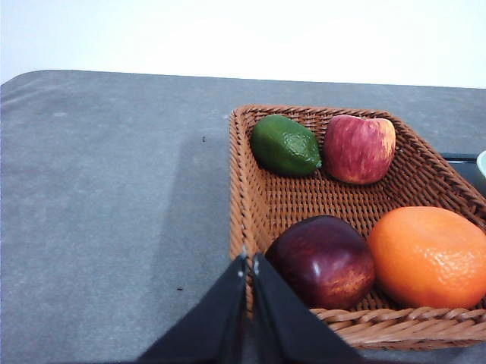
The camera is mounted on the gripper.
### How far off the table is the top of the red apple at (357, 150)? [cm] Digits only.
8.2

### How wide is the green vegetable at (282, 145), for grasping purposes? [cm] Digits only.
5.7

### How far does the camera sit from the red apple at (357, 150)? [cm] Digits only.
33.0

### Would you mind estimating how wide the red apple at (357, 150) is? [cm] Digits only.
6.8

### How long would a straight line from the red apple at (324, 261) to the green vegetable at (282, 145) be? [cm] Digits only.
17.3

